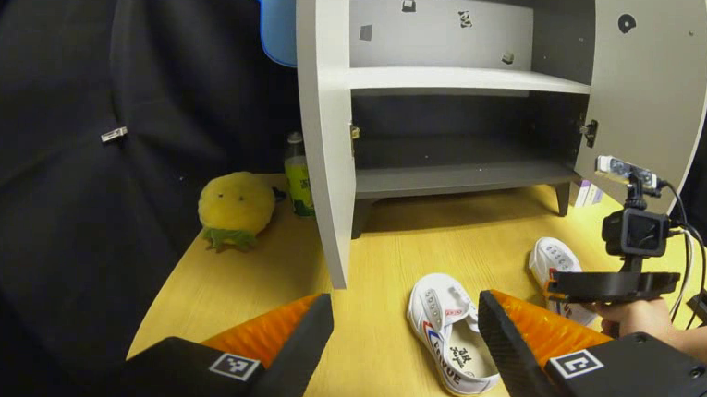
**Between the green bottle at (298, 179) and the yellow plush toy at (234, 207), which is at greater depth?**
The green bottle

**Which of the spot at (219, 5) or the spot at (559, 354) is the shorter distance from the camera?**
The spot at (559, 354)

**What is the distance between the camera and the spot at (414, 239)? (in cm) No need to be exact. Spell it out.**
Fifty-four centimetres

**Looking at this photo, what's the depth of the spot at (382, 114)? (in cm) No need to be exact. Spell it out.**
Seventy-one centimetres

**What's the z-distance of the grey shoe cabinet at (457, 81) from the camera? (in cm) No need to be exact. Spell it out.**
Forty centimetres

**Give the 3D distance separating the grey shoe cabinet at (457, 81) and the yellow plush toy at (234, 207). (in cm) No need to be exact. Spell it out.**
Forty-six centimetres

**What is the depth value of the spot at (501, 196)? (in cm) No need to be exact. Spell it out.**
Sixty-four centimetres

**I want to know how far the spot at (195, 74) is from the camera. (in cm) No need to be exact. Spell it out.**
Seventy-one centimetres

